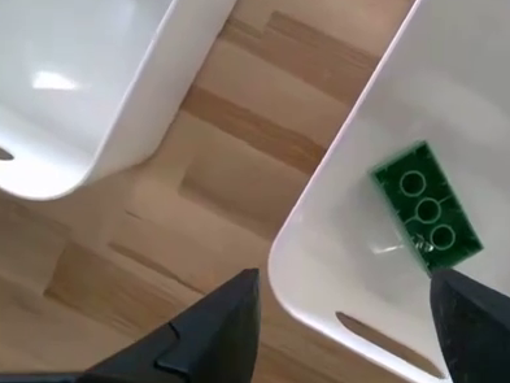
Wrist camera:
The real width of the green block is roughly 3.1 centimetres.
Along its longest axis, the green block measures 6.6 centimetres.
